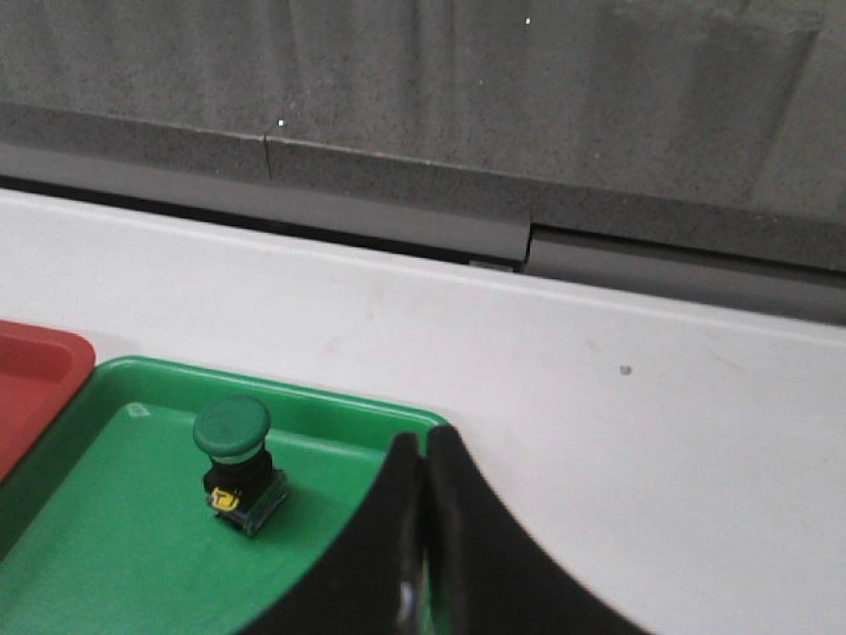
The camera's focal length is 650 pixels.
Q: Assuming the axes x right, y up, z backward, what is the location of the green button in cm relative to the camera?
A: -9.5, -6.5, -32.9
